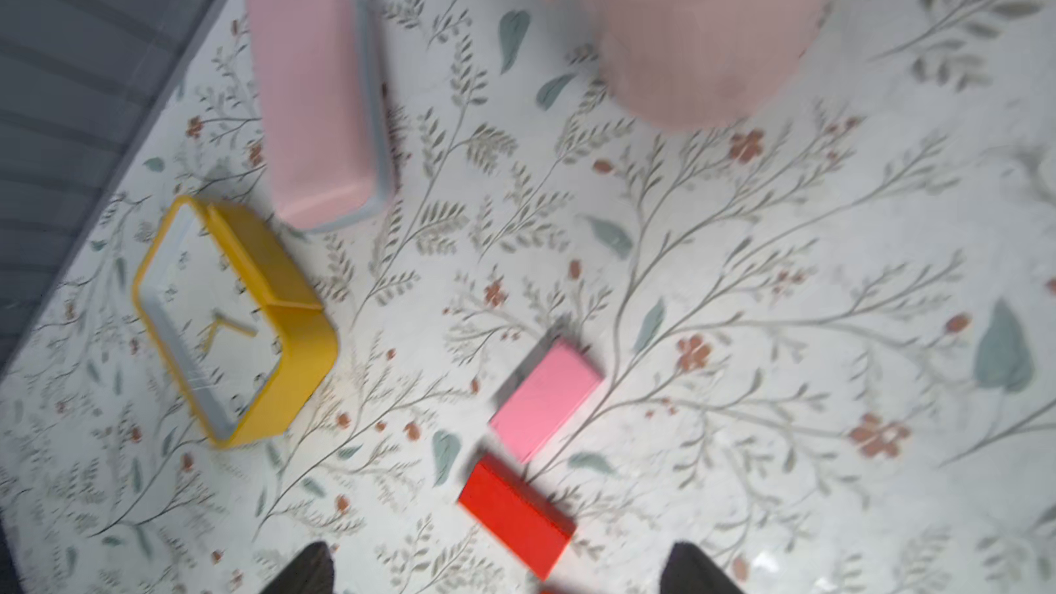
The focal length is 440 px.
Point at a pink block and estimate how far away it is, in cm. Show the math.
Pixel: (549, 396)
Endpoints: (504, 445), (583, 357)
Apparent span = √((583 − 504)² + (445 − 357)²) = 118 px
Actual span ≈ 6.3 cm
Depth = focal length × actual span ÷ apparent span = 440 × 6.3 ÷ 118 = 23.5 cm
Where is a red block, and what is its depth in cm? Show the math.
Pixel: (505, 504)
Endpoints: (470, 477), (561, 554)
Apparent span = √((561 − 470)² + (554 − 477)²) = 119 px
Actual span ≈ 6.0 cm
Depth = focal length × actual span ÷ apparent span = 440 × 6.0 ÷ 119 = 22.2 cm
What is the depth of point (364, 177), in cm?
24.6
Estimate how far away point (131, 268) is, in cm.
40.1
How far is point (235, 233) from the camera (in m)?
0.291
